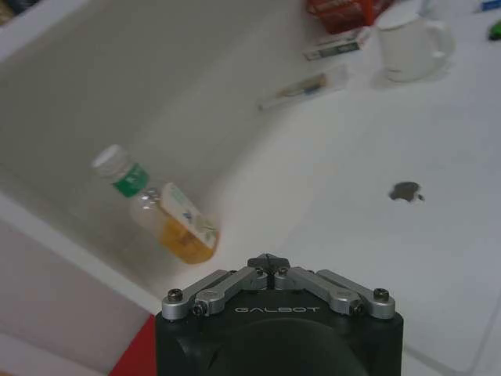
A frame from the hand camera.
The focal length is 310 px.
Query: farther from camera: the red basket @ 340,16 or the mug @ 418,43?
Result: red basket
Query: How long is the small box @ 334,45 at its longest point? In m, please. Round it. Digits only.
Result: 0.16
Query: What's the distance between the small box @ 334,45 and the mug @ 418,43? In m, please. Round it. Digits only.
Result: 0.28
